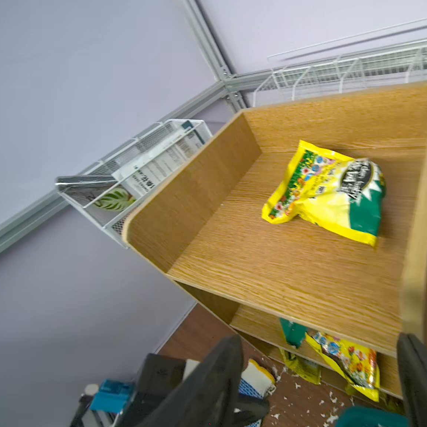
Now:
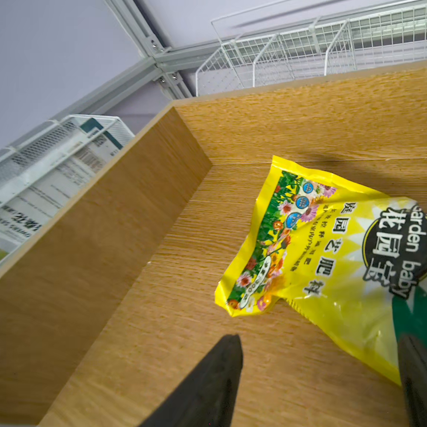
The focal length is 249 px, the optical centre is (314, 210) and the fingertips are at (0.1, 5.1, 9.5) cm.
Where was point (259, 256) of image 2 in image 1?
[288, 196]
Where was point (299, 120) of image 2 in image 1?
[318, 121]
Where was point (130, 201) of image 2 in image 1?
[215, 165]
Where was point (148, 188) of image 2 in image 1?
[225, 160]
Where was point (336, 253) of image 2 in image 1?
[327, 183]
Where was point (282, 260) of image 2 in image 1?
[300, 192]
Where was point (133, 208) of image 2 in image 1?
[217, 171]
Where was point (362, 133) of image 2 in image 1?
[357, 130]
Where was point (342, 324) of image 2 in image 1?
[326, 212]
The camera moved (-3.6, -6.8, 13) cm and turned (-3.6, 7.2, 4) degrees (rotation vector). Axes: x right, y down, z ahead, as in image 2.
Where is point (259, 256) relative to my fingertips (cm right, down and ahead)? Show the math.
In image 1: (288, 196)
Lens distortion: small
Without the rotation = (288, 196) rotated by (3.6, -7.2, -4) degrees = (254, 183)
Shift in y = 183 - 256 = -73 px
Pixels from centre = 183 - 210 = -27 px
Depth = (focal length × move down - pixels from centre × move ahead) / shift = (249 × (-6.8) - (-27) × 13) / (-73) = (-1693.2 - (-351)) / (-73) = -1342.2 / (-73) = 18.4 cm
Right of the camera ≈ -4.1 cm
Down from the camera ≈ 3.2 cm
Offset = (right, down, depth) - fingertips = (-4.1, 3.2, 18.4) - (0.1, 5.1, 9.5) = (-4.2, -1.9, 8.9) cm
Would the fingertips close on that exact spot? no
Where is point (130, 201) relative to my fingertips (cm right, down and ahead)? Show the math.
In image 1: (215, 165)
Lens distortion: small, but non-square pixels can throw off triangulation
Depth by eye ≈ 22.4 cm
Right of the camera ≈ -16.7 cm
Down from the camera ≈ -0.7 cm
Offset = (right, down, depth) - fingertips = (-16.7, -0.7, 22.4) - (0.1, 5.1, 9.5) = (-16.8, -5.8, 12.9) cm
Would the fingertips close on that exact spot? no
